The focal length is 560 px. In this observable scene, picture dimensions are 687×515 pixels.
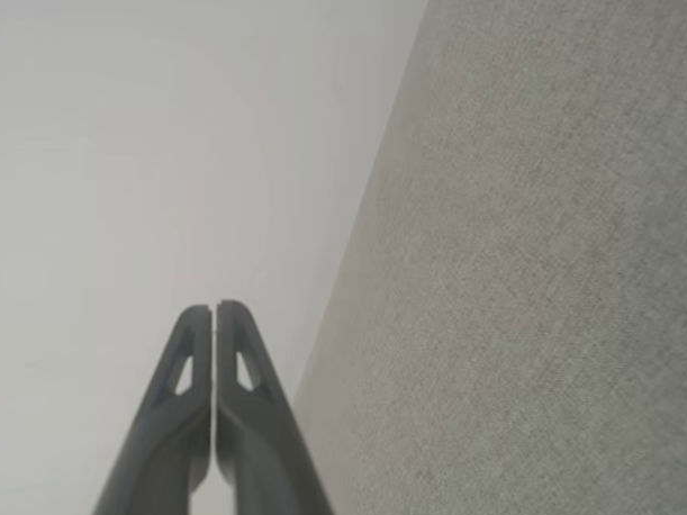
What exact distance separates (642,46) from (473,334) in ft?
0.428

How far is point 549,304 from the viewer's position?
8.92 inches

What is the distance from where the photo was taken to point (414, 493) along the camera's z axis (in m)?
0.308

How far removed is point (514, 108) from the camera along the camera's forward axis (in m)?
0.260

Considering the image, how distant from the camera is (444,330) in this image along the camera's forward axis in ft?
0.970

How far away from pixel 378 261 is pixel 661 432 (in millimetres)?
233

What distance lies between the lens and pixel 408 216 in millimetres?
356

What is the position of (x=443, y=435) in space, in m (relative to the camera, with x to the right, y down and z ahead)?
(0.044, 0.083, 0.287)

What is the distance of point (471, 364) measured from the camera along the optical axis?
0.269 meters

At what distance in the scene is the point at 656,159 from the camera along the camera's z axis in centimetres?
18.9

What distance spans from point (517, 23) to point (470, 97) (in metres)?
0.043

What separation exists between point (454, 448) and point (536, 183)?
0.123 metres

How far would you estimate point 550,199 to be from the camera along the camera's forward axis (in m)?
0.231

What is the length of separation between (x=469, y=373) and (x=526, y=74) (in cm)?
13.1

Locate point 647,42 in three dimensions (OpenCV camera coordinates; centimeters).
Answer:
(9.2, -6.7, 19.5)

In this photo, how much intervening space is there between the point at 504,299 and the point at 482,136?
0.079 m

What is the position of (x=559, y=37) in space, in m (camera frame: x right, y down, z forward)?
(0.081, -0.085, 0.236)

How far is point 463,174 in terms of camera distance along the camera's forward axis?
29.5cm
